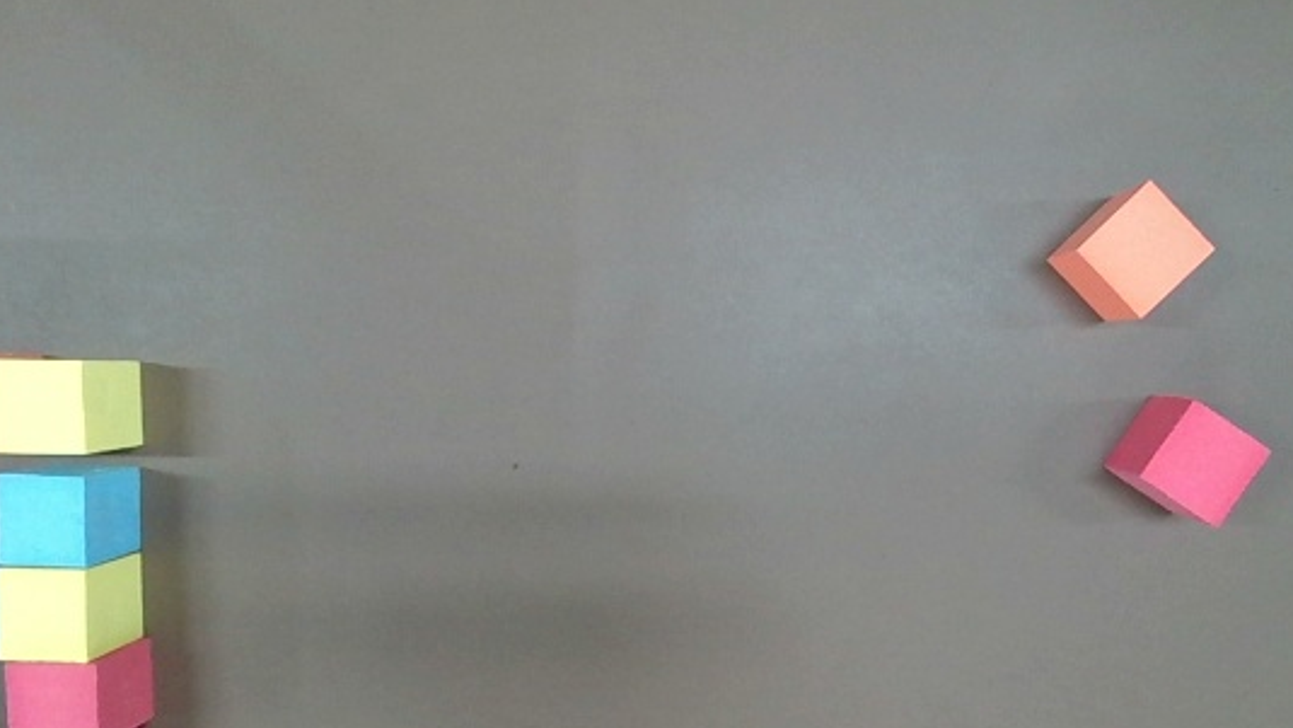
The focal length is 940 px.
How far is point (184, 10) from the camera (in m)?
0.632
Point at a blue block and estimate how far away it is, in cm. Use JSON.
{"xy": [61, 518], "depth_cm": 60.5}
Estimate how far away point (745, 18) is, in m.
0.628
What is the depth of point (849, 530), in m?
0.659
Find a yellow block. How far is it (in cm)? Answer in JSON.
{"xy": [61, 615], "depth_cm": 60.8}
